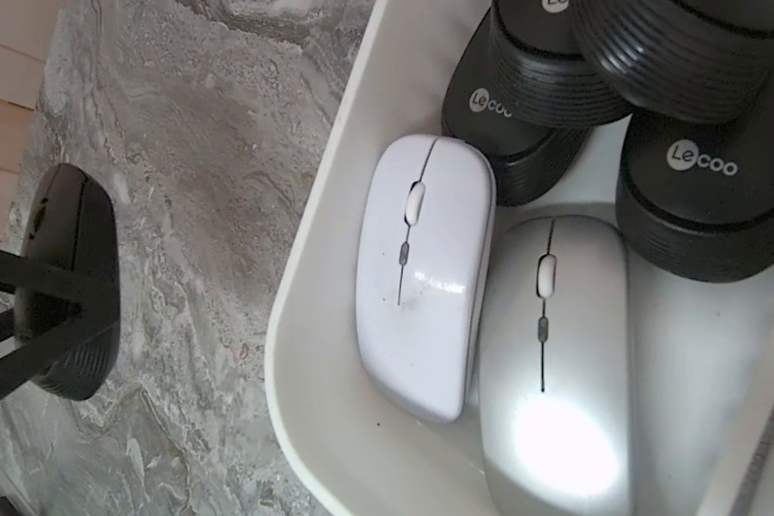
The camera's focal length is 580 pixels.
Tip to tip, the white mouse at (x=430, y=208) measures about 10.5 cm.
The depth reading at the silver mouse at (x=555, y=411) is 20.3 cm.
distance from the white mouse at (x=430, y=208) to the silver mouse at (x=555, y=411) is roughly 8.3 cm
